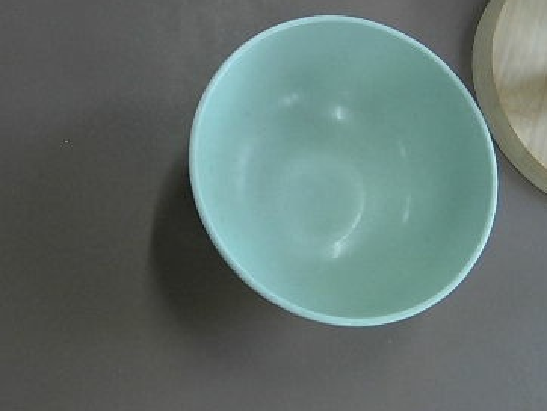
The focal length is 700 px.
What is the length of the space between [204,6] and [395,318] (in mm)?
183

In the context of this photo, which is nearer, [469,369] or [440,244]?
[440,244]

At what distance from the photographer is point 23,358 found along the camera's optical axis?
30.0 cm

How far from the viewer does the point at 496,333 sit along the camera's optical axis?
1.160ft

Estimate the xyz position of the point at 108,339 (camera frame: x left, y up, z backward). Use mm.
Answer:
(74, -59, -310)

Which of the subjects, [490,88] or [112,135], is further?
[490,88]

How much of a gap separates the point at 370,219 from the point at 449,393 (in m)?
0.092

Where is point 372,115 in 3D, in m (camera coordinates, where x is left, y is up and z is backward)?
(-0.047, 0.043, -0.332)

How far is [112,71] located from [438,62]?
0.153 meters

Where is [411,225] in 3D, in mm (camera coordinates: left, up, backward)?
(-64, -9, -326)

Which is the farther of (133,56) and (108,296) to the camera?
(133,56)

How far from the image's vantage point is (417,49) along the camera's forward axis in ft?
1.019

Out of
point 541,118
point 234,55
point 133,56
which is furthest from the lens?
point 541,118

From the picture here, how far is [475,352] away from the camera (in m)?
0.349

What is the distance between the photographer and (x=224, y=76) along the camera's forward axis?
11.25 inches

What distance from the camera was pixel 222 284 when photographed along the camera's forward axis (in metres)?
0.327

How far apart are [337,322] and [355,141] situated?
0.328ft

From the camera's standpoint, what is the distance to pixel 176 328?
0.318 m

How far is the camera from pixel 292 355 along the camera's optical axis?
12.90 inches

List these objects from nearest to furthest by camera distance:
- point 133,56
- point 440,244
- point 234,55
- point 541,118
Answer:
point 234,55 < point 440,244 < point 133,56 < point 541,118

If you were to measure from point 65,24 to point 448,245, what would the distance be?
20.8cm

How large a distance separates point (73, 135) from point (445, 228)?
0.576 ft

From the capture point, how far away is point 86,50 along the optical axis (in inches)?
13.15
